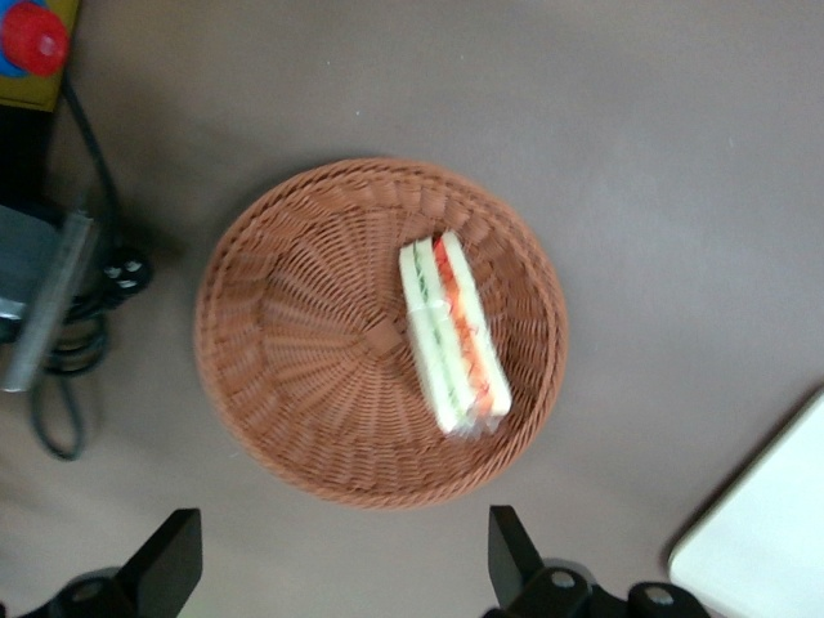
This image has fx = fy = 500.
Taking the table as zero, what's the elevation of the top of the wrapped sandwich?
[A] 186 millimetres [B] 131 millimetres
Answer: [B]
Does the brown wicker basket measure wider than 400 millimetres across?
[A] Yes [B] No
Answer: [B]
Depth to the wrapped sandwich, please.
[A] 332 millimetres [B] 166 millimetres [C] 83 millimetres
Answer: [A]
